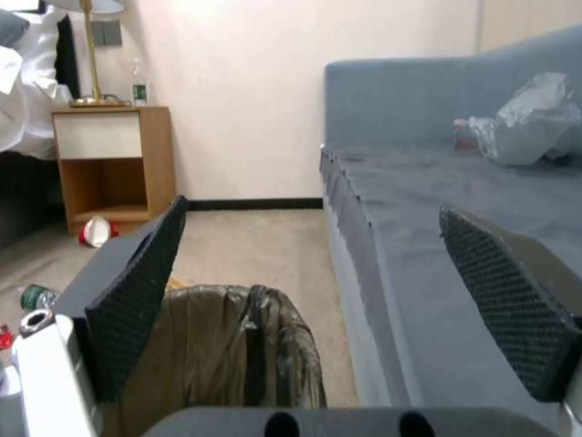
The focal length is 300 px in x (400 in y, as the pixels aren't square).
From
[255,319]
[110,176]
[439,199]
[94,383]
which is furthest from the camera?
[110,176]

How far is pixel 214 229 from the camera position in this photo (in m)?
1.342

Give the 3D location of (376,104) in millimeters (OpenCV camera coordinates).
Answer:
(379, -377, 1308)

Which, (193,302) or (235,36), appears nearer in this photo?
(193,302)

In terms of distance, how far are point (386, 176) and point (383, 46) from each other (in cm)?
95.8

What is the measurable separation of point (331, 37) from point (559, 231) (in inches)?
47.33

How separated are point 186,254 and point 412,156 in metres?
0.836

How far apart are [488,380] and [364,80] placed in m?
1.250

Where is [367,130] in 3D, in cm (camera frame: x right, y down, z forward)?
(34.1, -29.6, 133.0)

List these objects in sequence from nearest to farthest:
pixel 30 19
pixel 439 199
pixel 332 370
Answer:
pixel 439 199
pixel 332 370
pixel 30 19

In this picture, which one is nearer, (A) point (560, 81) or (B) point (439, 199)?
(B) point (439, 199)

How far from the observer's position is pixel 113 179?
4.908 ft

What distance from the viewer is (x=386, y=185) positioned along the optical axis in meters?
0.569

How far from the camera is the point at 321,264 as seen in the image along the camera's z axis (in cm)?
106.1

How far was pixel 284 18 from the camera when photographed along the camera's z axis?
4.462 ft

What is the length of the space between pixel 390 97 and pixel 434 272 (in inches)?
44.74

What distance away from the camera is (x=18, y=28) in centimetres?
117.9

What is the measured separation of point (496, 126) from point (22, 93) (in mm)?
1480

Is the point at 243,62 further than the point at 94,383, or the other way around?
the point at 243,62

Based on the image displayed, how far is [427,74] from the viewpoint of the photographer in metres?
1.273

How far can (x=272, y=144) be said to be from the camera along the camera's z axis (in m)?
1.501

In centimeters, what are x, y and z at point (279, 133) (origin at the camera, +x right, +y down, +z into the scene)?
(-6.1, -32.1, 148.7)

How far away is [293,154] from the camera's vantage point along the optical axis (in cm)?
151.4
